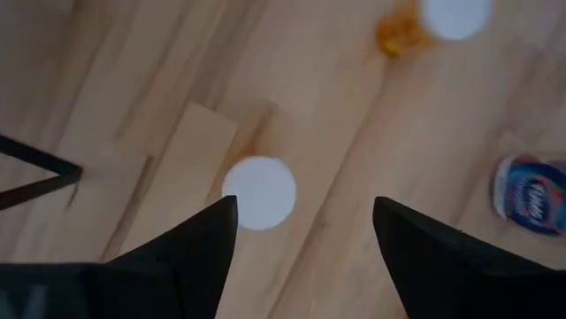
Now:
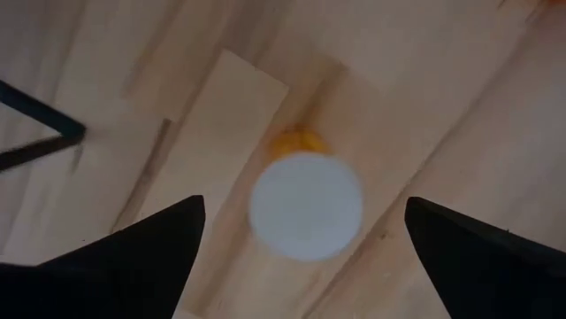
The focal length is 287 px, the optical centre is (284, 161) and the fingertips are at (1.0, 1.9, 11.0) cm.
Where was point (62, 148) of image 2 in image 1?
[61, 186]
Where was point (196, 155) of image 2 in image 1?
[174, 181]
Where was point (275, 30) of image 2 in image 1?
[226, 85]
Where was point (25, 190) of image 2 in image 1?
[23, 228]
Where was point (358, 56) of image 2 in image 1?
[285, 97]
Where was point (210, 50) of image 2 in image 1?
[181, 103]
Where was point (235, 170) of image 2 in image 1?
[204, 189]
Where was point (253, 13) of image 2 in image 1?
[210, 76]
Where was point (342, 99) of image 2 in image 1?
[277, 127]
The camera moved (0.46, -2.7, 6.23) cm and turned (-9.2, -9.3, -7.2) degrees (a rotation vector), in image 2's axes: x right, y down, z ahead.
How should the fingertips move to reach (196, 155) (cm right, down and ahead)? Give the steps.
In image 1: (174, 181)
Lens distortion: small
Without the rotation = (174, 181) rotated by (9.2, 9.3, 7.2) degrees = (226, 124)
Parallax in y = 124 − 155 = -31 px
Pixels from centre = 124 − 161 = -37 px
Depth = (focal length × move down − pixels from centre × move ahead) / parallax = (287 × (-2.7) − (-37) × 6.23) / (-31) = (-774.9 − (-230.51)) / (-31) = -544.39 / (-31) = 17.6 cm
Right of the camera = (x − centre x) × depth / focal length = (196 − 284) × 17.6 / 287 = -5.4 cm
Down from the camera = (y − centre y) × depth / focal length = (155 − 161) × 17.6 / 287 = -0.4 cm
From the fingertips = (right, down, depth) − fingertips = (-5.4, -0.4, 17.6) − (1.0, 1.9, 11.0) = (-6.4, -2.3, 6.6) cm
Between the fingers? no
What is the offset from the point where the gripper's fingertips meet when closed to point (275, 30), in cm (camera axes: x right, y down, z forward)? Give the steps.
In image 1: (226, 85)
Lens distortion: small, but the shift is too small to rely on once the turn is undone
Depth ≈ 15.2 cm
Right of the camera = (x − centre x) × depth / focal length = (275 − 284) × 15.2 / 287 = -0.5 cm
Down from the camera = (y − centre y) × depth / focal length = (30 − 161) × 15.2 / 287 = -6.9 cm
From the fingertips = (right, down, depth) − fingertips = (-0.5, -6.9, 15.2) − (1.0, 1.9, 11.0) = (-1.5, -8.8, 4.2) cm
Between the fingers? no
